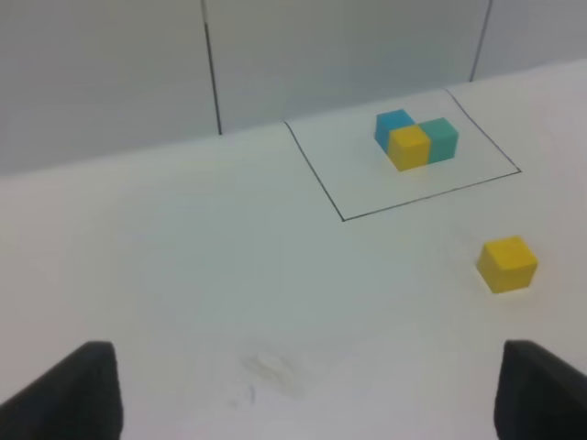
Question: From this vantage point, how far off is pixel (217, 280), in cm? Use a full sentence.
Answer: Pixel (217, 280) lies at roughly 57.0 cm from the camera.

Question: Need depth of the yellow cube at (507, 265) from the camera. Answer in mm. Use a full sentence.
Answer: Along the camera's viewing axis, the yellow cube at (507, 265) is 520 mm out.

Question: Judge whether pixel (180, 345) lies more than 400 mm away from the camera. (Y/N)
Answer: Y

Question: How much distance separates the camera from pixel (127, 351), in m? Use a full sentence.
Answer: The camera is separated from pixel (127, 351) by 0.517 m.

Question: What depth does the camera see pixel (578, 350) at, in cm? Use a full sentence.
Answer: The depth of pixel (578, 350) is 48.6 cm.

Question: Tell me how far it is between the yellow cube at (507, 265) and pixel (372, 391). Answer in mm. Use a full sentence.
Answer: The straight-line distance between the yellow cube at (507, 265) and pixel (372, 391) is 174 mm.

